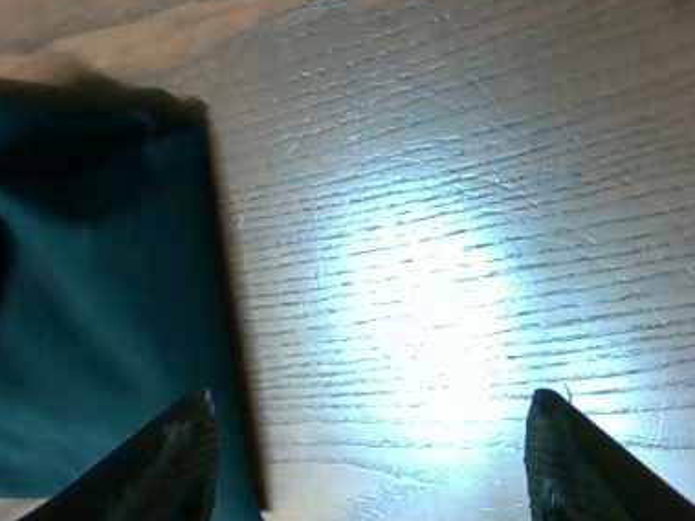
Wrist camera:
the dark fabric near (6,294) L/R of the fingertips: left
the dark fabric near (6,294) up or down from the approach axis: down
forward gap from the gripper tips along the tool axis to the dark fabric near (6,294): 4.8 in
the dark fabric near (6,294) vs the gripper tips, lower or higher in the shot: higher
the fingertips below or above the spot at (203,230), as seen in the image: below
